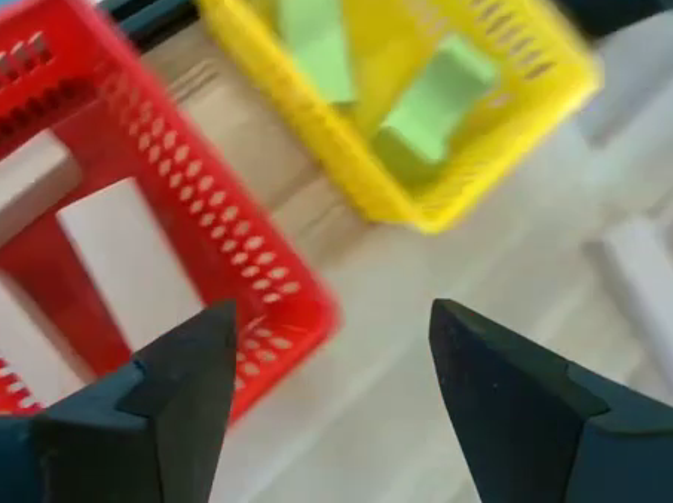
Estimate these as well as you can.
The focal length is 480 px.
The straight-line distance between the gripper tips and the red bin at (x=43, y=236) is 14.8 cm.
